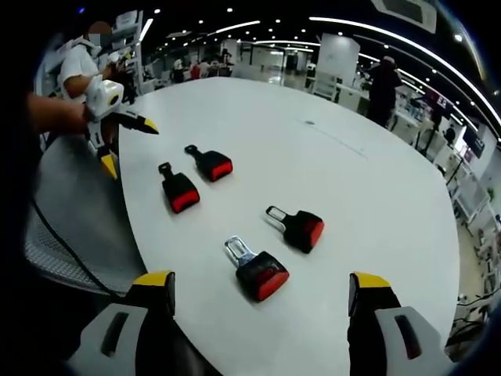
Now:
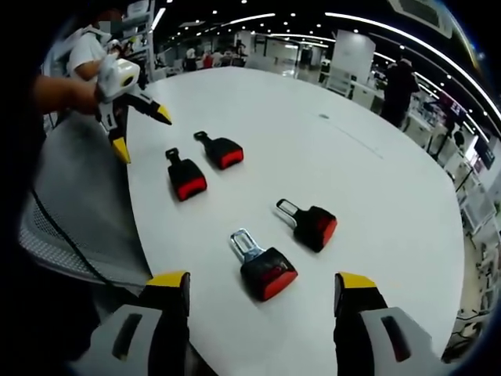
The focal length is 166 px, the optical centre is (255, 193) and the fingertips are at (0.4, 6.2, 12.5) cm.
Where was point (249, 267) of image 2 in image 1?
[243, 271]
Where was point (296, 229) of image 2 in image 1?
[285, 233]
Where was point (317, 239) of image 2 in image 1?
[305, 241]
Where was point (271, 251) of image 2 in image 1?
[262, 255]
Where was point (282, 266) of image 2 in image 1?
[273, 268]
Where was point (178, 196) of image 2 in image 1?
[172, 208]
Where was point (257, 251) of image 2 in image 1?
[250, 256]
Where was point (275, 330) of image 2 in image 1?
[272, 329]
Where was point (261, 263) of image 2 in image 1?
[254, 266]
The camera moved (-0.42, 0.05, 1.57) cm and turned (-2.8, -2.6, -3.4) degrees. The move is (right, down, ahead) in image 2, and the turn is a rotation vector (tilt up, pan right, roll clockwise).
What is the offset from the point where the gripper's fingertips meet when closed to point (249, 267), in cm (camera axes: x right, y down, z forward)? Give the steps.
Same point in image 1: (243, 271)
Lens distortion: small
Without the rotation = (243, 271) rotated by (2.8, 2.6, 3.4) degrees = (246, 261)
Parallax in y = 261 − 267 = -6 px, too small to triangulate
Depth by eye ≈ 16.4 cm
Right of the camera ≈ -0.7 cm
Down from the camera ≈ 7.9 cm
From the fingertips = (right, down, depth) − fingertips = (-0.7, 7.9, 16.4) − (0.4, 6.2, 12.5) = (-1.1, 1.7, 3.9) cm
Would the fingertips close on that exact spot? no
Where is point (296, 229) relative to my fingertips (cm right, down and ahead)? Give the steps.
Same point in image 1: (285, 233)
Lens distortion: small
Without the rotation = (285, 233) rotated by (2.8, 2.6, 3.4) degrees = (290, 227)
Parallax in x = 290 − 296 = -6 px, too small to triangulate
Depth by eye ≈ 21.0 cm
Right of the camera = (x − centre x) × depth / focal length = (296 − 255) × 21.0 / 166 = 5.2 cm
Down from the camera = (y − centre y) × depth / focal length = (229 − 193) × 21.0 / 166 = 4.6 cm
From the fingertips = (right, down, depth) − fingertips = (5.2, 4.6, 21.0) − (0.4, 6.2, 12.5) = (4.8, -1.6, 8.5) cm
Would the fingertips close on that exact spot? no
